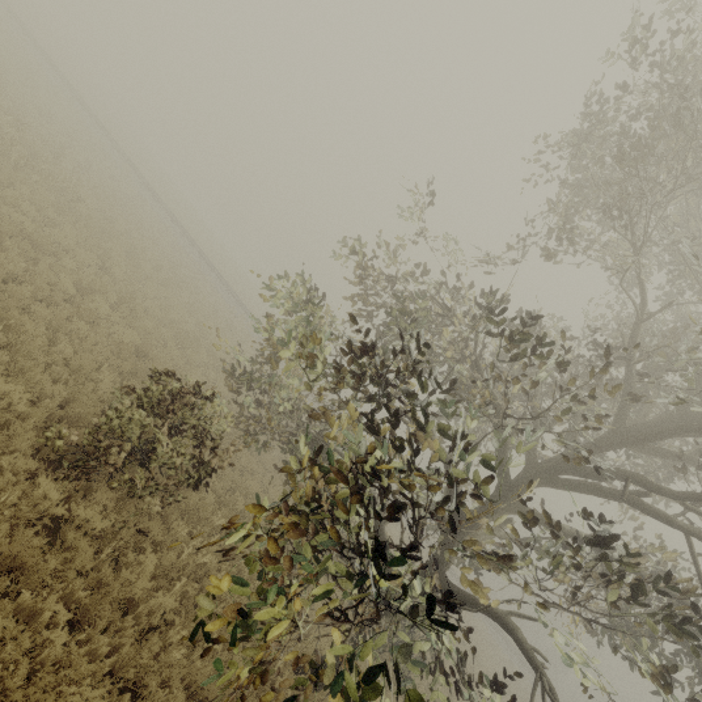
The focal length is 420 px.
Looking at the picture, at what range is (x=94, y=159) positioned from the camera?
22.7 meters

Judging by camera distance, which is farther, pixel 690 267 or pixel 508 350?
pixel 690 267

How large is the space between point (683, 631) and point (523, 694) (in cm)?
3120

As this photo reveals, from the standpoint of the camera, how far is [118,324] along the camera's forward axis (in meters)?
12.8

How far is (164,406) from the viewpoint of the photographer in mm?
7340

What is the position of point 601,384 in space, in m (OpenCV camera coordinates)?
(7.34, 0.95, 12.24)

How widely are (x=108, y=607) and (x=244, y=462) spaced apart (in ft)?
25.0

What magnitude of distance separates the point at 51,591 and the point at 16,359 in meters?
4.41

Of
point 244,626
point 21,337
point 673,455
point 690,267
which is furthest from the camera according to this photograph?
point 690,267

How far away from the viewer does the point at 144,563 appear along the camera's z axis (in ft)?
23.2

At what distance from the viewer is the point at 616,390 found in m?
5.25

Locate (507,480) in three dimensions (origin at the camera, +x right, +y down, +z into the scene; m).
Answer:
(3.33, 2.72, 8.99)

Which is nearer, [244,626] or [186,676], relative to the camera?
[244,626]

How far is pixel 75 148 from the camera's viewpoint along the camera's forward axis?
2137 centimetres

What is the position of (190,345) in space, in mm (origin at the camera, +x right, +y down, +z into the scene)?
(-6266, -273, 16438)

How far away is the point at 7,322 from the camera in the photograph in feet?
27.4

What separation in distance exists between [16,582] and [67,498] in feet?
5.97

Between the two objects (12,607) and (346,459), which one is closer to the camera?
(346,459)

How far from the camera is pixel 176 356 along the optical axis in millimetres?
14859

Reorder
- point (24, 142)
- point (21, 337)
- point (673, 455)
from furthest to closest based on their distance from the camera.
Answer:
point (24, 142), point (673, 455), point (21, 337)

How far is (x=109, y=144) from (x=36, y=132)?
13.9 metres

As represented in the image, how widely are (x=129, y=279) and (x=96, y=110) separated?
30197 mm
